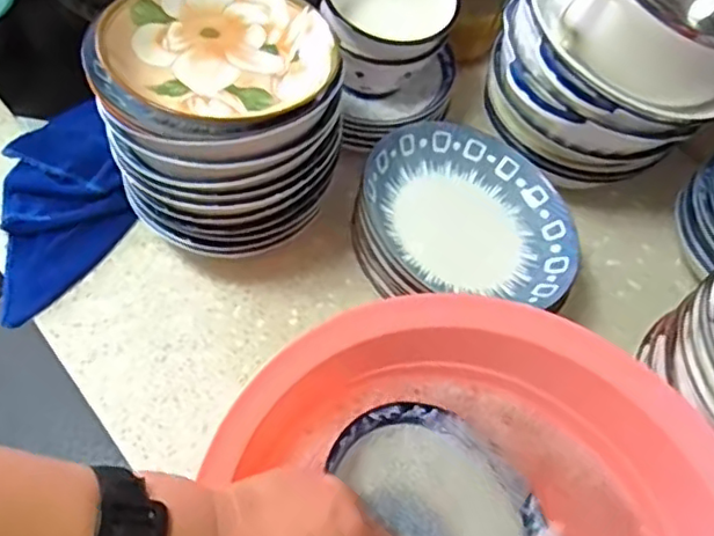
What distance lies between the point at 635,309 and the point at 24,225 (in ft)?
1.818

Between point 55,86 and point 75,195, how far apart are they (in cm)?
26.4

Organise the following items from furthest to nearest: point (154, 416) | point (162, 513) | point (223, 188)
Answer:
point (154, 416), point (223, 188), point (162, 513)

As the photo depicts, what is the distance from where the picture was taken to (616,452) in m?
0.518

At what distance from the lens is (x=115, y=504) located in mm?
314

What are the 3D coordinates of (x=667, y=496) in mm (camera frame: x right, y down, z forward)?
(206, 153, 505)

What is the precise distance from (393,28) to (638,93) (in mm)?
237

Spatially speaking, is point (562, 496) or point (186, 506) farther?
point (562, 496)

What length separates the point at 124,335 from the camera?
567 mm

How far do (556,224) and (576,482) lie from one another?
0.679ft

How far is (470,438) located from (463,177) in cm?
22.4

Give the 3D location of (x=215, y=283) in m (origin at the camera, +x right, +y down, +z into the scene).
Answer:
(-0.126, 0.013, 0.602)

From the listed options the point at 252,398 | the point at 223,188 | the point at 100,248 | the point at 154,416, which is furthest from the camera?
the point at 100,248

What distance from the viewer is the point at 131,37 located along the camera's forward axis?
49.4cm

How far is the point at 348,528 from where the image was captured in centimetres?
37.4

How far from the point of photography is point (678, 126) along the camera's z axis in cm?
60.0

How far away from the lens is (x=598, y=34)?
563 millimetres

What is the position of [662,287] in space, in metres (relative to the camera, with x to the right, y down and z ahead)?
(0.275, 0.017, 0.673)

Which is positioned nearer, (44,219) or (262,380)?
(262,380)

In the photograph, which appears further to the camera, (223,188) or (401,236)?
(401,236)

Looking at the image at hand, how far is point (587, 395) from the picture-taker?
528 millimetres

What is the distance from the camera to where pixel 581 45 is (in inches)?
22.75
